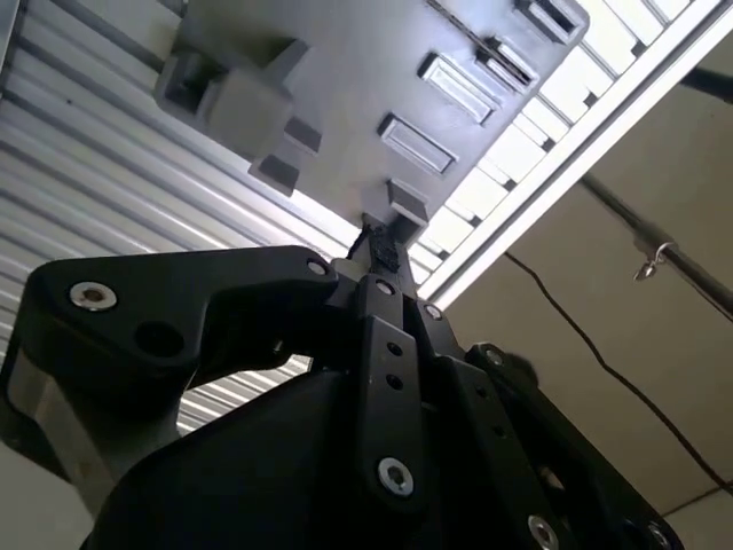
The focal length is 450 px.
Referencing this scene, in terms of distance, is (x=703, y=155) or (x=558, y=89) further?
(x=703, y=155)

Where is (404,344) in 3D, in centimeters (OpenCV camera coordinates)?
(0.8, 1.5, 9.6)

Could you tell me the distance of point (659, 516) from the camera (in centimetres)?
8.2

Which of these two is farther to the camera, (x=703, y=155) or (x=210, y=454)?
(x=703, y=155)

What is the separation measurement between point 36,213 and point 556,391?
5.571 feet

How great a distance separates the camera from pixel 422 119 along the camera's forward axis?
31.6cm

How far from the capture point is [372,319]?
0.323 ft

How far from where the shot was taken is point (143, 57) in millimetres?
298

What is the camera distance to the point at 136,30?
289 millimetres

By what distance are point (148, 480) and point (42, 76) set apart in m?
0.35

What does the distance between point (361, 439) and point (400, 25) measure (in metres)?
0.28

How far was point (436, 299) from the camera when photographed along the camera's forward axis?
0.41 m

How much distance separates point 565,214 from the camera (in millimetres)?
1250

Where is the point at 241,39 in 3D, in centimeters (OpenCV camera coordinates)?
(-8.0, -15.1, 28.9)

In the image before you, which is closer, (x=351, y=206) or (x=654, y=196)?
(x=351, y=206)

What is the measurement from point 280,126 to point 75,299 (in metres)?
0.14

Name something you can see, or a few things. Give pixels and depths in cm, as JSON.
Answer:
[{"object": "grey plastic fixture plate", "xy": [344, 68], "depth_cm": 29.8}]

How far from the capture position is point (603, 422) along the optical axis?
5.859ft
